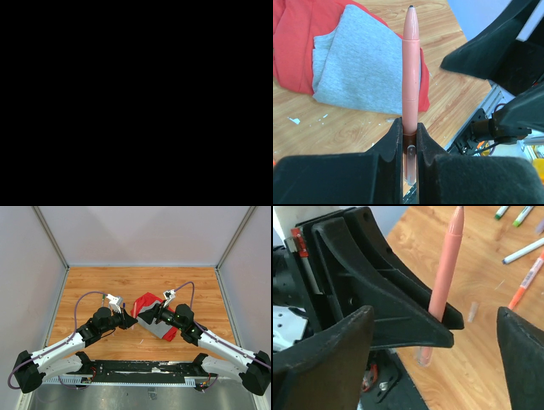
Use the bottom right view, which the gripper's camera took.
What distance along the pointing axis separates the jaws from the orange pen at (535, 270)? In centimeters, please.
17.5 centimetres.
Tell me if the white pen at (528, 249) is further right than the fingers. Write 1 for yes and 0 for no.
1
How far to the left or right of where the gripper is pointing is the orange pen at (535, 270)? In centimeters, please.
For the orange pen at (535, 270): 14.5 centimetres to the right.
